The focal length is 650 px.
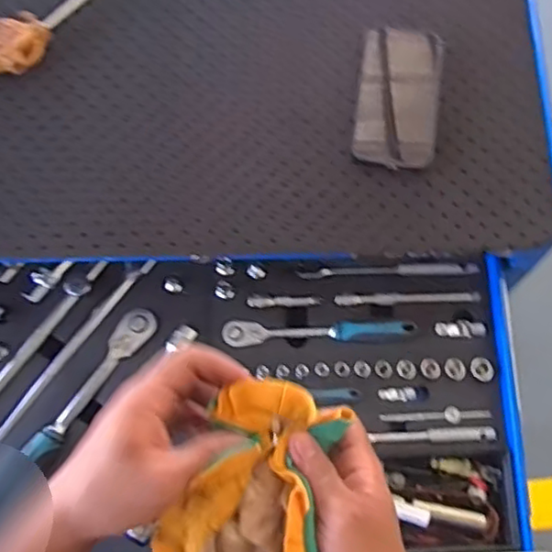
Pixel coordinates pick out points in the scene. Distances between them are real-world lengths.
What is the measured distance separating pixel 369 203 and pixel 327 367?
0.161 m

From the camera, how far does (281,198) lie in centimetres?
61.2

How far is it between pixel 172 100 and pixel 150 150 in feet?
0.195

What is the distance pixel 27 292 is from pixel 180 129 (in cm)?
22.2

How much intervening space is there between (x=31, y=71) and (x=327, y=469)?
49.5 cm

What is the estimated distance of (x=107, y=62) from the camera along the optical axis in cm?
67.3

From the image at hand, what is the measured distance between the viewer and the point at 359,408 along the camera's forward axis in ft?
2.027

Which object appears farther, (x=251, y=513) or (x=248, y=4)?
(x=248, y=4)

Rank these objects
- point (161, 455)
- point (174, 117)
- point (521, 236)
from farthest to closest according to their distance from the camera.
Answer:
point (174, 117) > point (521, 236) > point (161, 455)

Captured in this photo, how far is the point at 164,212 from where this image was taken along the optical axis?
0.609 metres

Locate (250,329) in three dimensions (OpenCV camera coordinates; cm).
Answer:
(-2.5, 5.5, 64.8)

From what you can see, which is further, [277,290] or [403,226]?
[277,290]

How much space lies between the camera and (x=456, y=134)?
0.629 meters

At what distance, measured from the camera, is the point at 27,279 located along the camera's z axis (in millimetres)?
671

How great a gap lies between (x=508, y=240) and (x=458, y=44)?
226 mm

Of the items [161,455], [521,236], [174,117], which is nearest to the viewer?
[161,455]

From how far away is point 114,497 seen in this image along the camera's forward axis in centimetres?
37.8

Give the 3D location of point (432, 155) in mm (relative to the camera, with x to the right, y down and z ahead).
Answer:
(148, -113, 616)

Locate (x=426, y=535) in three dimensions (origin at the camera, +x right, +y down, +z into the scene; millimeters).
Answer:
(145, 249, 595)

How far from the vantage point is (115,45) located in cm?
68.3

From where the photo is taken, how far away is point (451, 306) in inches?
25.82

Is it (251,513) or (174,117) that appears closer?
(251,513)

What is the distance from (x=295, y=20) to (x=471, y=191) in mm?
252
